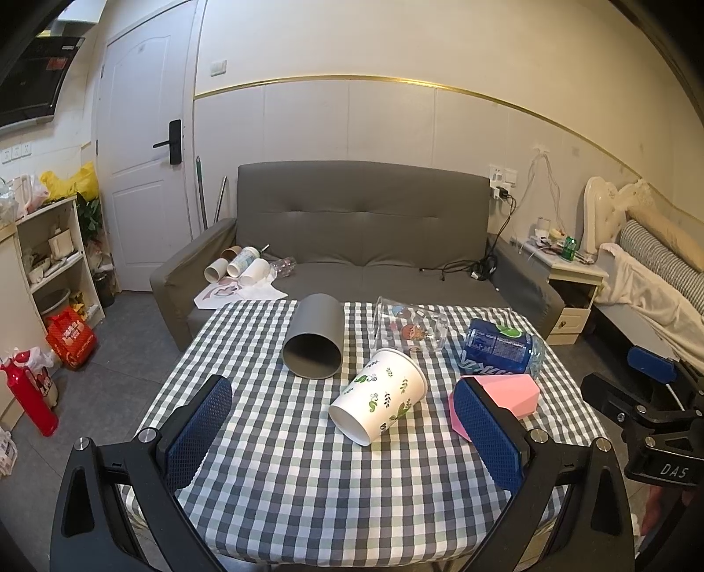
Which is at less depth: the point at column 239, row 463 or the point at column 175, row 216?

point at column 239, row 463

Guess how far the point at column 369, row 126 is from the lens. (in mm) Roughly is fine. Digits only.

1019

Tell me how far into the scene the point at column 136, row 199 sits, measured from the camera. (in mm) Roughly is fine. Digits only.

1210

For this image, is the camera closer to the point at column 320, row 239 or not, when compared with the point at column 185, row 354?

no

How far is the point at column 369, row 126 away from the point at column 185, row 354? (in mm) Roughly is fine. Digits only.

1143

